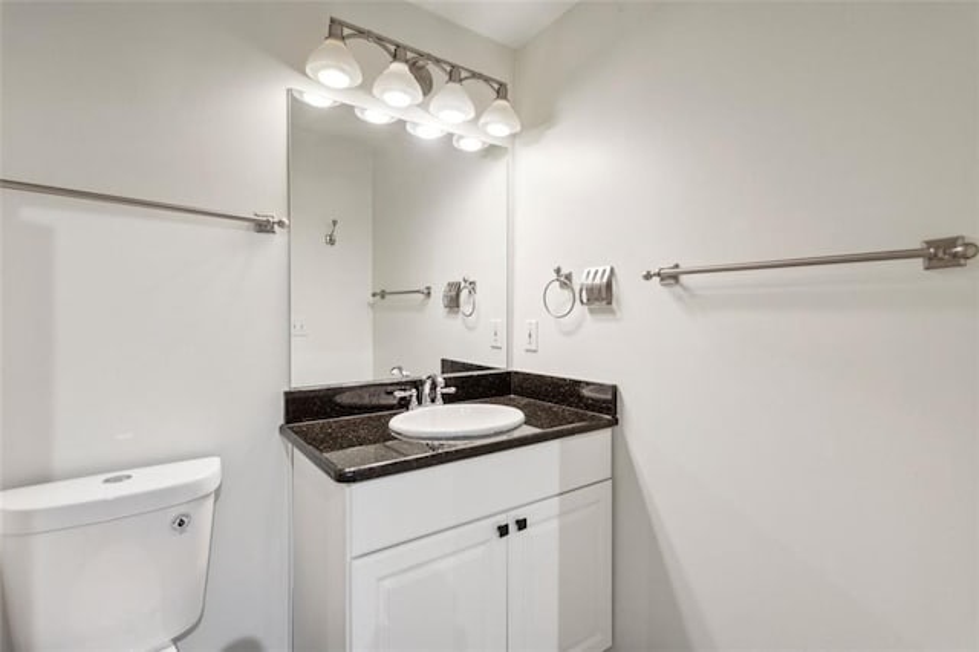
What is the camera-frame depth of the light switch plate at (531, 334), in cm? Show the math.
Edge pixels: (531, 319), (530, 352)
Actual size across the line of sight ~ 13.3 cm
Apparent size = sqrt((531 - 530)**2 + (352 - 319)**2) = 33 px
Focal length ~ 460 px
Distance from the camera = focal length * actual size / apparent size = 460 * 13.3 / 33 = 185.4 cm
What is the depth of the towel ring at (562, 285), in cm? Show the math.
Edge pixels: (559, 265), (559, 319)
Actual size across the line of sight ~ 20.0 cm
Apparent size = 319 - 265 = 54 px
Distance from the camera = focal length * actual size / apparent size = 460 * 20.0 / 54 = 170.4 cm
